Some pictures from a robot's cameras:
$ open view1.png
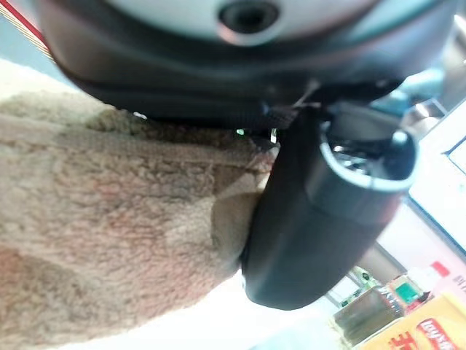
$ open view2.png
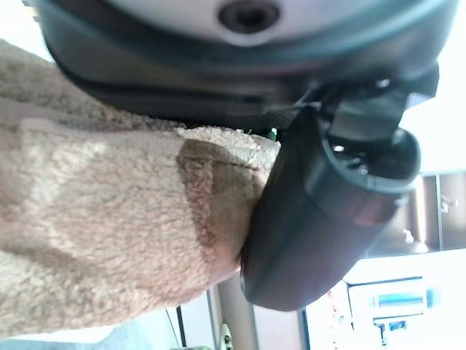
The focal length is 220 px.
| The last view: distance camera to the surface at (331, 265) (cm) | 6.6 |
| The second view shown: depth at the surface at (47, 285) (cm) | 7.4 |
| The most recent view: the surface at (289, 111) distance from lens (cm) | 6.5 |
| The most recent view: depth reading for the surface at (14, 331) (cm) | 6.2 |
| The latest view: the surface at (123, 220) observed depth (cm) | 7.4 |
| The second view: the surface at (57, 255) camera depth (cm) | 7.2 |
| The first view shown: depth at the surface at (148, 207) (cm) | 6.7 |
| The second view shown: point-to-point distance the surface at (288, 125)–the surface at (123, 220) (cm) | 6.3 |
